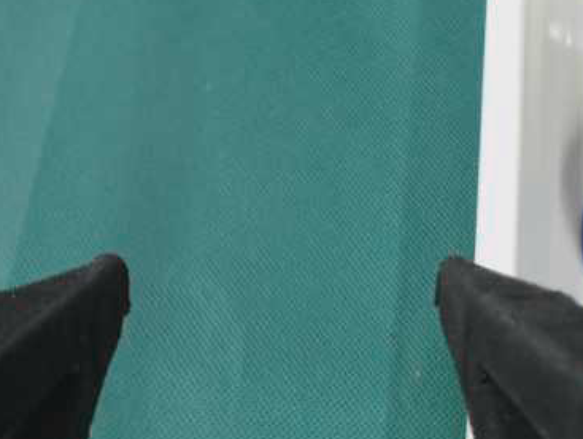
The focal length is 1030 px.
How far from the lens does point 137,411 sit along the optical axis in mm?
273

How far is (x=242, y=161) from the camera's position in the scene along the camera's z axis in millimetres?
304

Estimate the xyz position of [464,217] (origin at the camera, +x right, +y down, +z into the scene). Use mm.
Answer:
(51, -1, 300)

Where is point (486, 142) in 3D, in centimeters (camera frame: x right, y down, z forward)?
(5.0, -2.0, 26.3)

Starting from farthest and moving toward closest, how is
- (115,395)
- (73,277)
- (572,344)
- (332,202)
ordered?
(332,202)
(115,395)
(73,277)
(572,344)

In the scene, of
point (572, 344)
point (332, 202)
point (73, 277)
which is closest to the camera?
point (572, 344)

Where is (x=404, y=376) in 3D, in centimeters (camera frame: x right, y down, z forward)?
(3.1, 4.3, 28.1)

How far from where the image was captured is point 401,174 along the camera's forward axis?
30.5 centimetres

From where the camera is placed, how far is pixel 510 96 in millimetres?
267

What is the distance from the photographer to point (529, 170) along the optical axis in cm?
30.5

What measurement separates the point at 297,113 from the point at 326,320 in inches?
2.57

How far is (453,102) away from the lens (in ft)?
1.034

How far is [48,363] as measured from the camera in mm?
119

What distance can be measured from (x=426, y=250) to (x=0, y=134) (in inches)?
5.04

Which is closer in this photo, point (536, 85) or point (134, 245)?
point (134, 245)

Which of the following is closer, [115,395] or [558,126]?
[115,395]

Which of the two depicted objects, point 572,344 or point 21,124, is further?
point 21,124

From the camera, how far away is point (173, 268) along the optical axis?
28.9cm

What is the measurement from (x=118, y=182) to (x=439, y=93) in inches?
3.96

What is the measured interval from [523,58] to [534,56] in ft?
0.161

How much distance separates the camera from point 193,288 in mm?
287

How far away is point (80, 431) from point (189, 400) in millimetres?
143

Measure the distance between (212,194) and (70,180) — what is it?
41mm
